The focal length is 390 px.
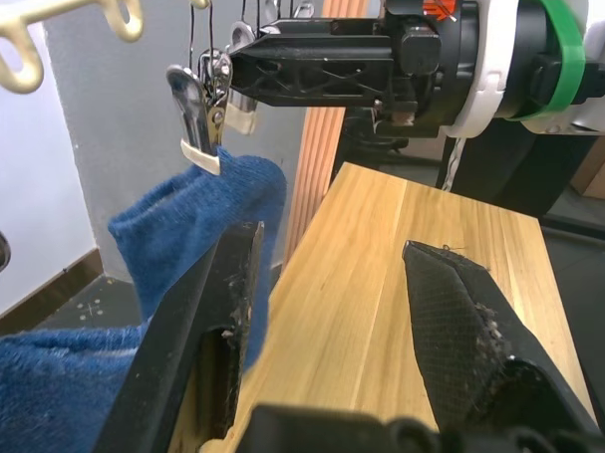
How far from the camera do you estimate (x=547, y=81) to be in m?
0.139

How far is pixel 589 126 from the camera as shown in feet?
0.532

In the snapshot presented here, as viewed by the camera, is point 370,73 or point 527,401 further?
point 370,73

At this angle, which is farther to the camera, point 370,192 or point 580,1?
point 370,192

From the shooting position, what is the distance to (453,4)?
0.133 meters

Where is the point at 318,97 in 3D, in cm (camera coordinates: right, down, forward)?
(0.6, -4.9, 15.0)

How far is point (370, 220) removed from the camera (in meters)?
0.534

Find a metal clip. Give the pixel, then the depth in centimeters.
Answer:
(197, 121), 13.8 centimeters

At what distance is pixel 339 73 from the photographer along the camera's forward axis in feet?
0.465

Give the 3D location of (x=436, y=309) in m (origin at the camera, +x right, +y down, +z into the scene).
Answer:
(0.028, 0.017, 0.082)

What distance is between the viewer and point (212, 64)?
0.435 feet

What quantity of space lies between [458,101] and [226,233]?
0.114 meters

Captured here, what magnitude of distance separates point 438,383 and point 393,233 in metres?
0.436

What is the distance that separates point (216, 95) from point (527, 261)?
430mm

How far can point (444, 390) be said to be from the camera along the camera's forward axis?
75 millimetres

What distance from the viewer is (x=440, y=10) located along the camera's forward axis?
13.3 cm

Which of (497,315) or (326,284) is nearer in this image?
(497,315)

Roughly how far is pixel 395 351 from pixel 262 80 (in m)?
0.291
